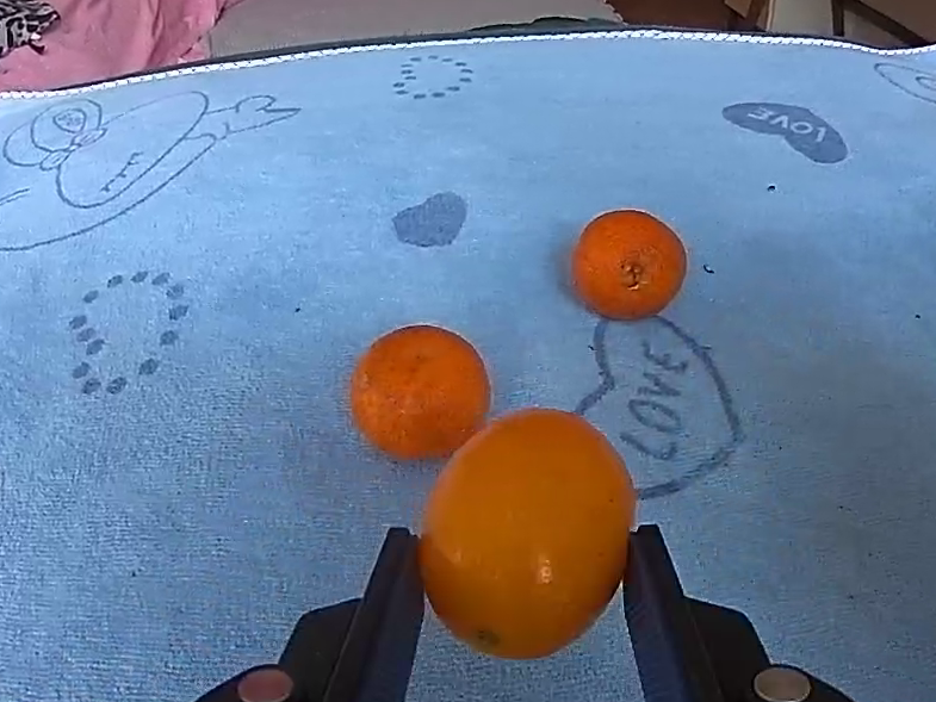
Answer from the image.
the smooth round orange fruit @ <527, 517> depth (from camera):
11.0 centimetres
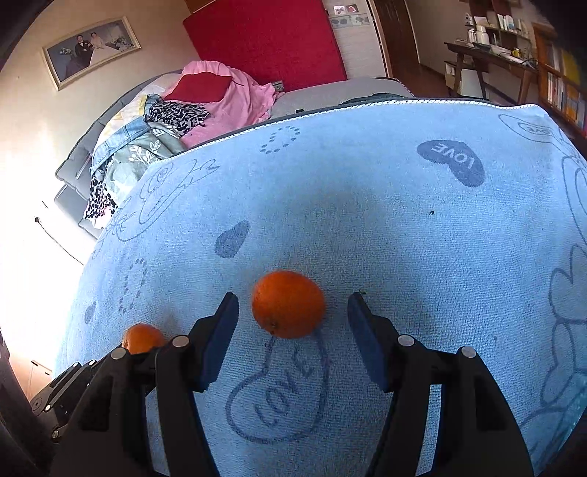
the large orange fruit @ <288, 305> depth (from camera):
10.4 centimetres
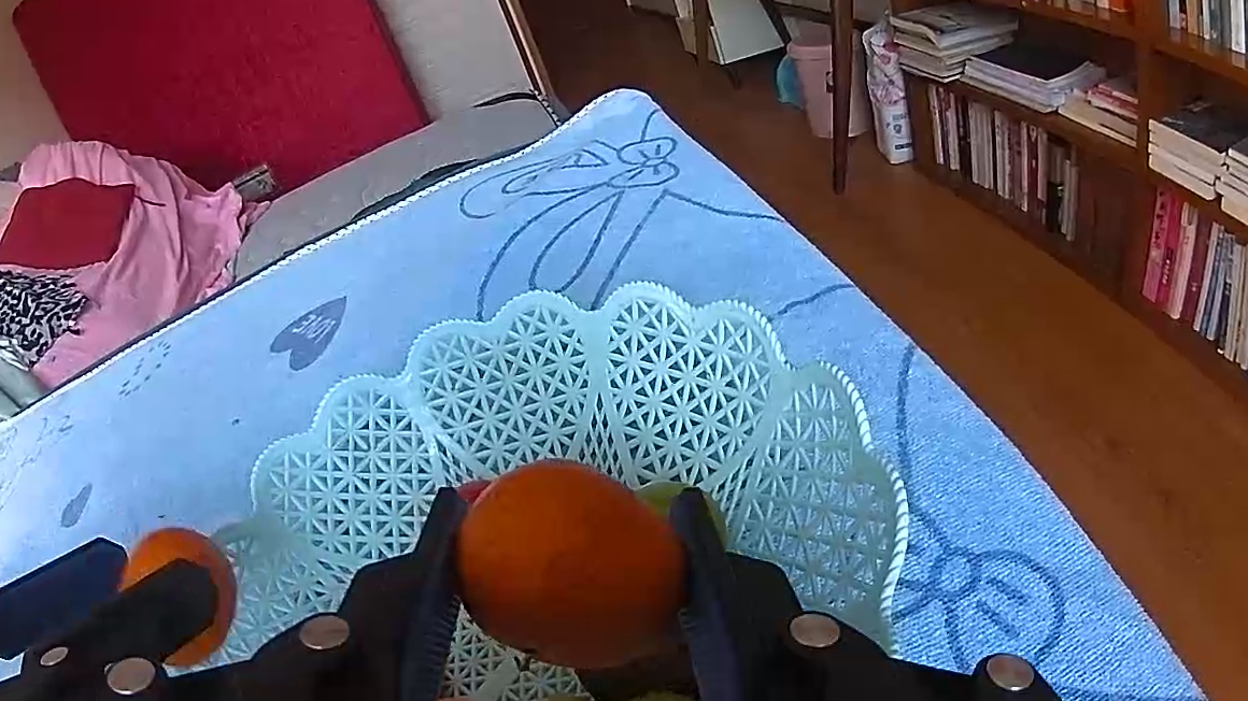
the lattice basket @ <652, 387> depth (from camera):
22.9 centimetres
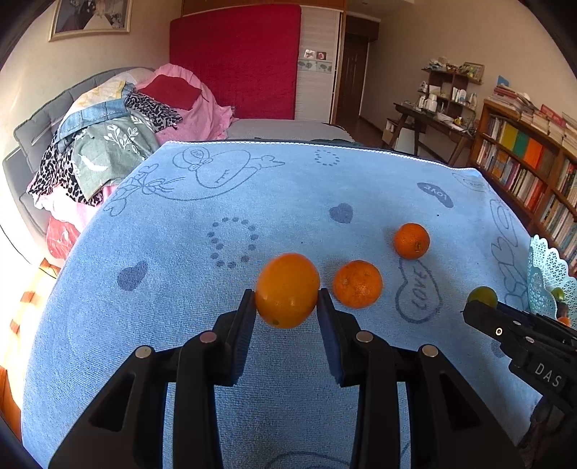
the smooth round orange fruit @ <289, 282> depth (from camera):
11.1 centimetres
